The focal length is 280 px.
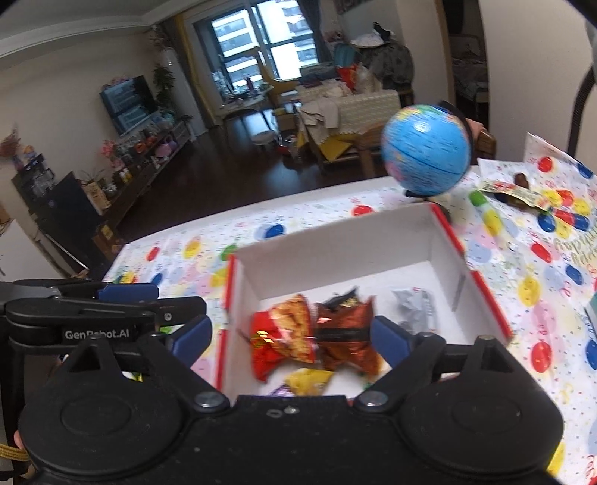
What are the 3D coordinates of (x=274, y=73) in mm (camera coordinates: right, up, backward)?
(-319, 3115, -4066)

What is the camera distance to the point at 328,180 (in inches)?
82.66

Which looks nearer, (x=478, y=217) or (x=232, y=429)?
(x=232, y=429)

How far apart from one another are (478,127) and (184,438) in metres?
0.91

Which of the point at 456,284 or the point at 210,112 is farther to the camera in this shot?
the point at 210,112

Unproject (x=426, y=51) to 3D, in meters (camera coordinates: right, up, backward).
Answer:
(0.951, 1.446, -1.414)

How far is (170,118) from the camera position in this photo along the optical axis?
369.9cm

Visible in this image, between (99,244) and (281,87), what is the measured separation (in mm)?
3585

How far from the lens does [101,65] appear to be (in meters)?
2.37

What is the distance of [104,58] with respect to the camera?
2.40m

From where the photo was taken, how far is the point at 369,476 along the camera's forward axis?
0.116 feet

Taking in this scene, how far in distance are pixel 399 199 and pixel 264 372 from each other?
0.41 metres

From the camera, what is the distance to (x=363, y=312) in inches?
11.19

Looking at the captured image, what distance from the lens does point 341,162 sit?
2119mm

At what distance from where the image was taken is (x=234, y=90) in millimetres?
4146

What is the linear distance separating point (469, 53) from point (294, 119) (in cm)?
348.5

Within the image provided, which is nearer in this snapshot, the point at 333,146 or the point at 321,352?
the point at 321,352
